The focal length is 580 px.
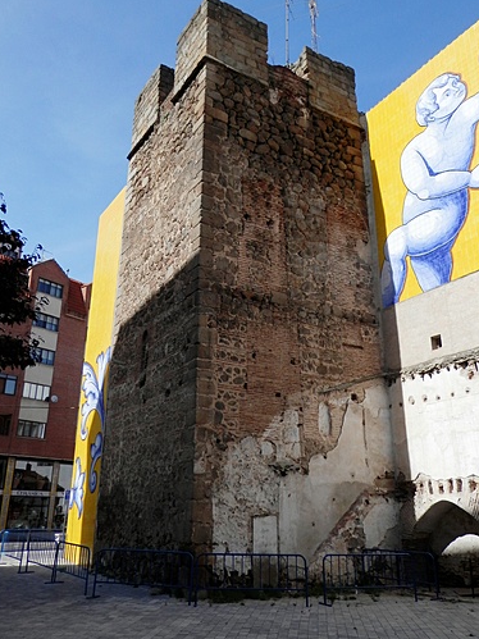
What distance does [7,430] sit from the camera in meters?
31.5

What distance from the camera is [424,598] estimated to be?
8424 millimetres

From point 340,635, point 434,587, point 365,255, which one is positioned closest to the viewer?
point 340,635

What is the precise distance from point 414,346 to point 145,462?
5084mm

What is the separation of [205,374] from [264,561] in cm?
279

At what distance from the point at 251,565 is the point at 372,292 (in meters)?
5.64

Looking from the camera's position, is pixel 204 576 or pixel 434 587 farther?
pixel 434 587

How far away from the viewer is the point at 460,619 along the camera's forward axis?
689cm

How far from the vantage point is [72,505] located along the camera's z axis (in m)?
14.5

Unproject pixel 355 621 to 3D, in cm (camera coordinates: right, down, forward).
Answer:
(129, 335, 663)

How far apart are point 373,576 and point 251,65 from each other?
30.5ft

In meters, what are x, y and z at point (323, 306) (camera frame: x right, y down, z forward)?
(1.53, -0.24, 10.67)

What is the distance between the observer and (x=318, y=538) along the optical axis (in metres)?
9.18

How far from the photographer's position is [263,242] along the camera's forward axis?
10.3m

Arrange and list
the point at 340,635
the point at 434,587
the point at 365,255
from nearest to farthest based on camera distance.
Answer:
1. the point at 340,635
2. the point at 434,587
3. the point at 365,255

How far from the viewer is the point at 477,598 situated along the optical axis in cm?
856

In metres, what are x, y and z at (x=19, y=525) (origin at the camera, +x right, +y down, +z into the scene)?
(-11.46, 10.74, 30.93)

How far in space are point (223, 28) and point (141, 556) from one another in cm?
950

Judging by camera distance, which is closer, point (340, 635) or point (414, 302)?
point (340, 635)

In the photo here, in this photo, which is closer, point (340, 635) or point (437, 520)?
point (340, 635)

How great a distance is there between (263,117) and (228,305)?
404cm

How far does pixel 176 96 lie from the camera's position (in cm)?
1156

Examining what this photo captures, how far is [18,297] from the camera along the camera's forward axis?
8885mm
